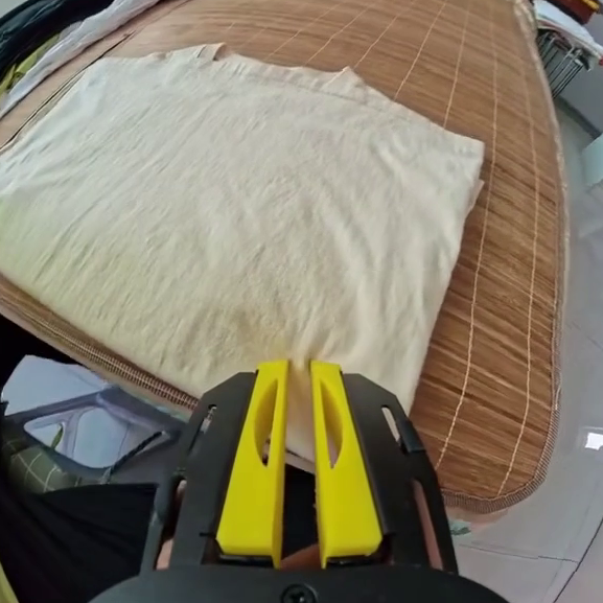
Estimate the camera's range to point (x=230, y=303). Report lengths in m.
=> 0.19 meters.
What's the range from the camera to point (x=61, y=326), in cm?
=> 20 centimeters.
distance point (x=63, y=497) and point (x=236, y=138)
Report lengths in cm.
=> 41 centimeters.
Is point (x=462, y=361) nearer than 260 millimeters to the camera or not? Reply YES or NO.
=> YES.
